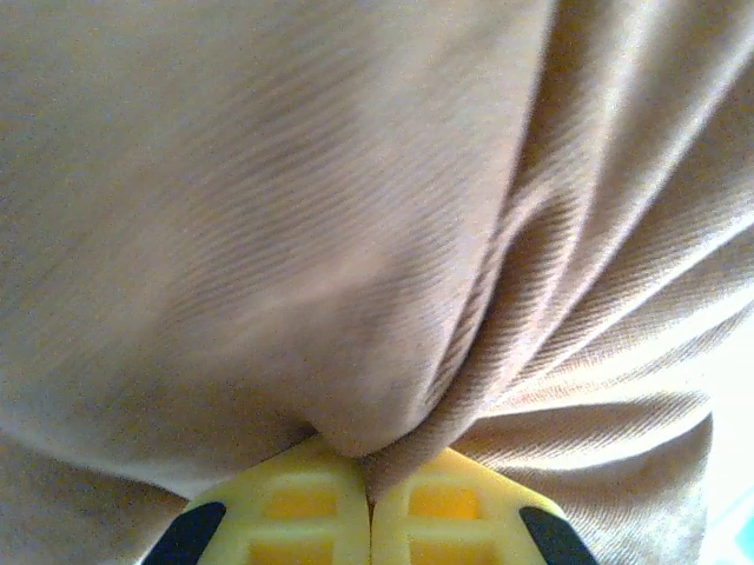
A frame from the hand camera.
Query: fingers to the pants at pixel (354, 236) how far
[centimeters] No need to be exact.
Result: 5
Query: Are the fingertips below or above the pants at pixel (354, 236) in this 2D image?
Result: below
